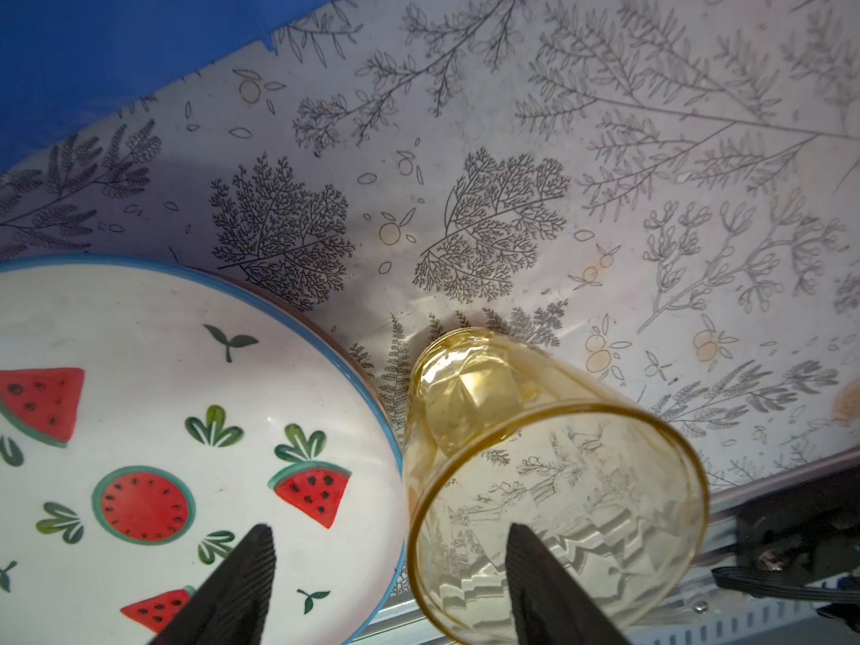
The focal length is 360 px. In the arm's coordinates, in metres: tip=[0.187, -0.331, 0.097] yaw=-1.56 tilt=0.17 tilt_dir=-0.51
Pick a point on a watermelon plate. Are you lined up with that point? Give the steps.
Watermelon plate: at (114, 334)
Where the gripper would land: (376, 431)
Error right in the image ~ -0.092 m
Error up in the image ~ 0.040 m
Image right, in the arm's axes = (cos(yaw), sin(yaw)) = (cos(-1.56), sin(-1.56)) = (0.011, -1.000)
Image up, in the arm's axes = (-sin(yaw), cos(yaw)) = (1.000, 0.011)
Move = error right * image right + error up * image up = -0.092 * (0.011, -1.000) + 0.040 * (1.000, 0.011) = (0.039, 0.092) m
New position = tip + move = (0.187, -0.331) + (0.039, 0.092) = (0.226, -0.239) m
Distance to move = sqrt(0.039**2 + 0.092**2) = 0.100 m
Lined up (within 0.02 m)? 0.100 >= 0.02, so no
